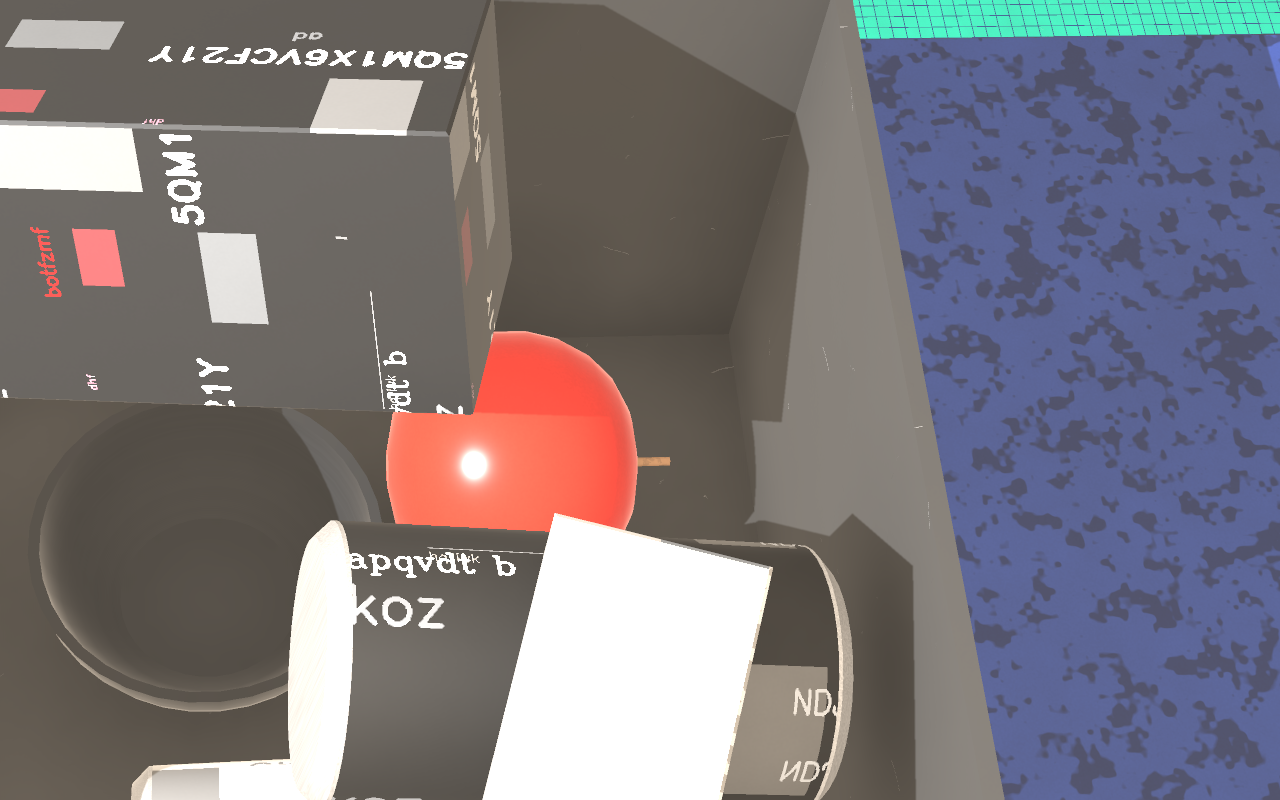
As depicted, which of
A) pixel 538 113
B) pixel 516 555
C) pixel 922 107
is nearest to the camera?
pixel 516 555

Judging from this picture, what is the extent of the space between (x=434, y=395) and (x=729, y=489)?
0.612ft

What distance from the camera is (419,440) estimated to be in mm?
665

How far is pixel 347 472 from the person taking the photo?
27.05 inches

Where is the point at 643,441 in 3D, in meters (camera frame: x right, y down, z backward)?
(0.001, 0.013, -0.747)

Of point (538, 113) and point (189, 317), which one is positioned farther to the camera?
point (538, 113)

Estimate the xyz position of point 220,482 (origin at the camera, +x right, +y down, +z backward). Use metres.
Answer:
(-0.122, 0.024, -0.708)

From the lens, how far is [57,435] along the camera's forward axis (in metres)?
0.722

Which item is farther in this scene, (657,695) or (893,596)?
(893,596)

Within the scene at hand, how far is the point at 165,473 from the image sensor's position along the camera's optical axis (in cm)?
70.3

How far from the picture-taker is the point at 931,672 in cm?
55.6

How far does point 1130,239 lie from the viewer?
2.674 ft

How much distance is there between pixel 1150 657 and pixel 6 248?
0.364 meters

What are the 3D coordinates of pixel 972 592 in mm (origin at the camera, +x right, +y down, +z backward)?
(101, 58, -739)

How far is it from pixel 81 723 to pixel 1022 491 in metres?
0.292

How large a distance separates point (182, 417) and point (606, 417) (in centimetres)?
12.3

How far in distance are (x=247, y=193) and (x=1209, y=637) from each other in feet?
1.138

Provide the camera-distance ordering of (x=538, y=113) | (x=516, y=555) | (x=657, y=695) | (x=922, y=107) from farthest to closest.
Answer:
(x=922, y=107) → (x=538, y=113) → (x=516, y=555) → (x=657, y=695)

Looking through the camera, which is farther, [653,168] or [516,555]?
[653,168]

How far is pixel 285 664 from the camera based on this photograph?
2.240 feet

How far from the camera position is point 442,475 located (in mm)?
659

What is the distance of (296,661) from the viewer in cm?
57.3

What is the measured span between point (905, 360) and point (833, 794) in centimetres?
13.8
